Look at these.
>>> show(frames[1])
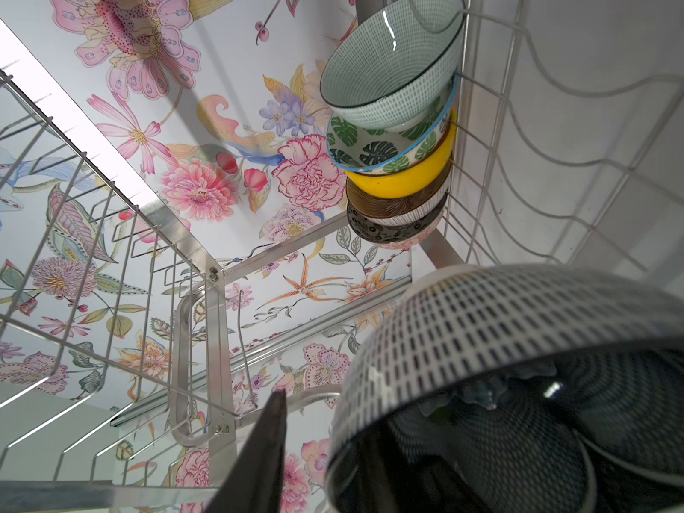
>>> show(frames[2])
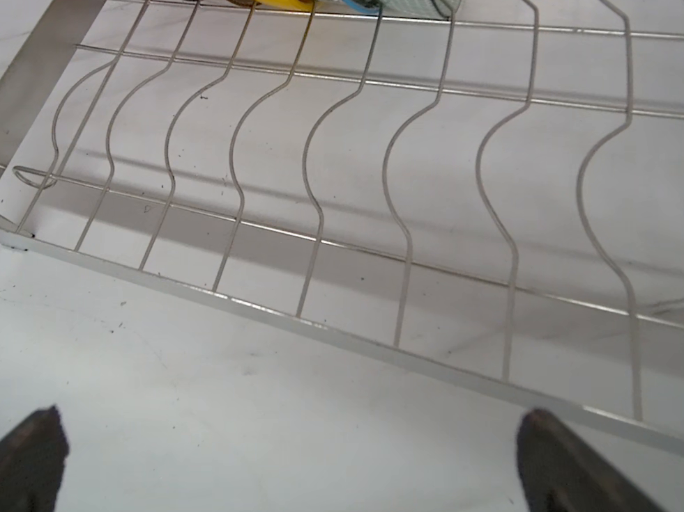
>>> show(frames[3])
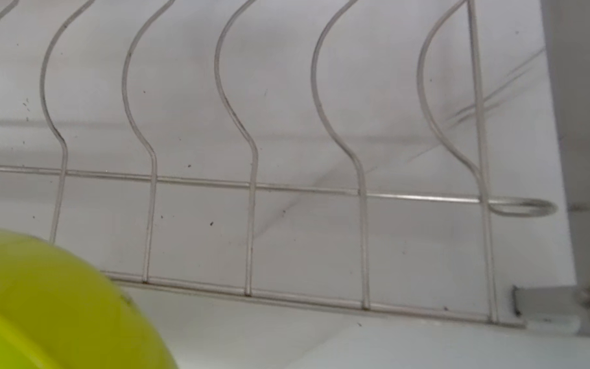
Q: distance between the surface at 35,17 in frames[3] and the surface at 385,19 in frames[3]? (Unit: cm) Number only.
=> 17.2
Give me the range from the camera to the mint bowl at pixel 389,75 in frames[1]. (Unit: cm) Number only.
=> 26.3
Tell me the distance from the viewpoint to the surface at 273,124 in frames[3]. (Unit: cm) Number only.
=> 19.7
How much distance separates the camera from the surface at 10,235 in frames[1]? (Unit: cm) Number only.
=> 37.2
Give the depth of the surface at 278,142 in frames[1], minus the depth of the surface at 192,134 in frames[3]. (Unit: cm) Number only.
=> 23.4
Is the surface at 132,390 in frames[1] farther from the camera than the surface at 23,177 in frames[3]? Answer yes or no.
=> Yes
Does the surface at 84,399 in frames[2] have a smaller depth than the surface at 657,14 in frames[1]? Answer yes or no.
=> No
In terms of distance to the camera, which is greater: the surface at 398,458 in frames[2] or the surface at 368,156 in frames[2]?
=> surface at 368,156 in frames[2]
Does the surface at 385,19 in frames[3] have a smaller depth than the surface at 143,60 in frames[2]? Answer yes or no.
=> Yes
